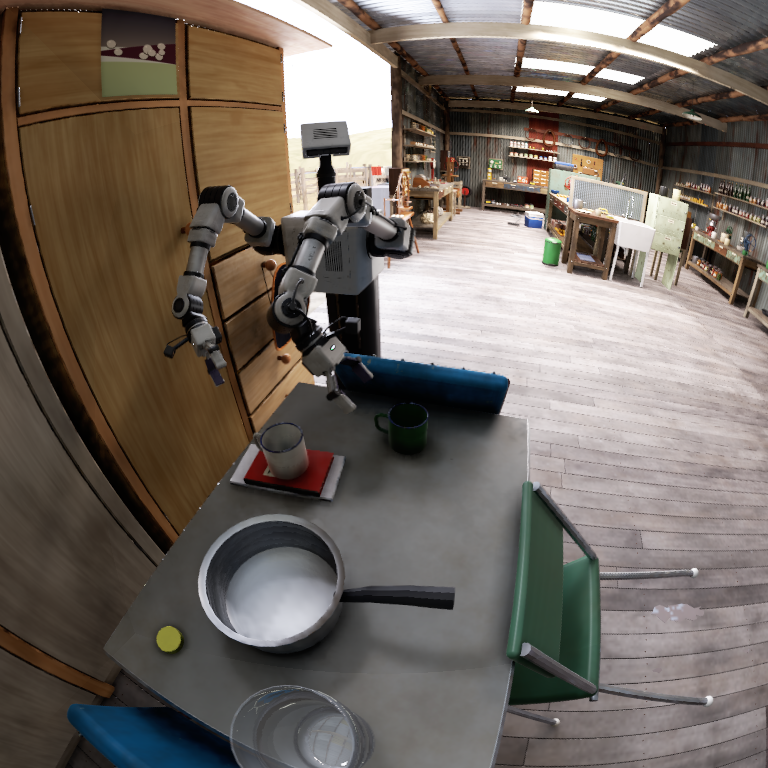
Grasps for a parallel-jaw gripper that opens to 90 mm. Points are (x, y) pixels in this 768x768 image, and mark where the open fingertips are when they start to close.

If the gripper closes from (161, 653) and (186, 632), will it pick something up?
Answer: Yes

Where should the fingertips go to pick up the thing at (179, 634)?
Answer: [[161, 657], [181, 625]]

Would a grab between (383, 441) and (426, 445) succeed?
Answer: No

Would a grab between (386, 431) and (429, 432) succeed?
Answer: Yes

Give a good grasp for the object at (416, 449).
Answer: [[385, 431], [428, 435]]

